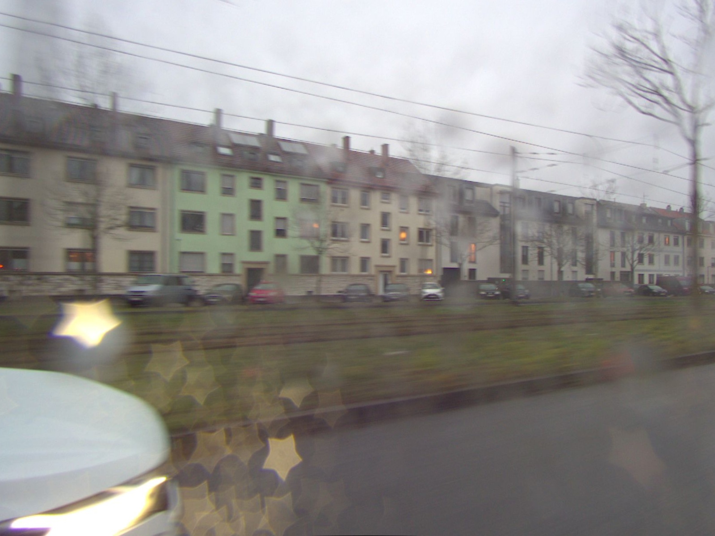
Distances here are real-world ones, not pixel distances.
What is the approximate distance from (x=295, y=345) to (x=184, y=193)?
30297 mm

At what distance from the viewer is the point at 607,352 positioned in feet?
24.0

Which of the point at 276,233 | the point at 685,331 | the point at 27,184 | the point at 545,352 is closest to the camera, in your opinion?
the point at 545,352

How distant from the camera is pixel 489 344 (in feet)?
25.8

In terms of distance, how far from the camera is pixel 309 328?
11.1m

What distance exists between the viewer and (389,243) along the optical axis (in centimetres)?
4407

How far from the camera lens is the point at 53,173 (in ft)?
101

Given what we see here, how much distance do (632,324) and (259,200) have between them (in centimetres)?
3143

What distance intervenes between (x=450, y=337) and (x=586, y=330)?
344 cm

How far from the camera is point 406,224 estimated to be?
45.2m

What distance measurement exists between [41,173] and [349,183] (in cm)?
2383

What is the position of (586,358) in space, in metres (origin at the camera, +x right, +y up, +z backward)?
(3.60, -1.36, -6.81)

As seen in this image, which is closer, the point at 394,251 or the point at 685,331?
the point at 685,331

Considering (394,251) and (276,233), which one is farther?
(394,251)

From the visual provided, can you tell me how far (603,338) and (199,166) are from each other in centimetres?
3355

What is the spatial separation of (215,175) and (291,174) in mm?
6529

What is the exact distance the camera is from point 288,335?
9.53 metres

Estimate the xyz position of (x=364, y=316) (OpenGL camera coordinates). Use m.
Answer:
(0.25, -1.54, -14.54)

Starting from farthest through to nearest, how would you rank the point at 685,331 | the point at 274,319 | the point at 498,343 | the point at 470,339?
1. the point at 274,319
2. the point at 685,331
3. the point at 470,339
4. the point at 498,343

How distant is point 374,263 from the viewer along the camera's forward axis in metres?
43.2

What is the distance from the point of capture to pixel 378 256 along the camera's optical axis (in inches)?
1708

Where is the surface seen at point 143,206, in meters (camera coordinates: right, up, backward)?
(-16.17, 4.46, -33.70)

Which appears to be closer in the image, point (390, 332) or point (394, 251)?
point (390, 332)
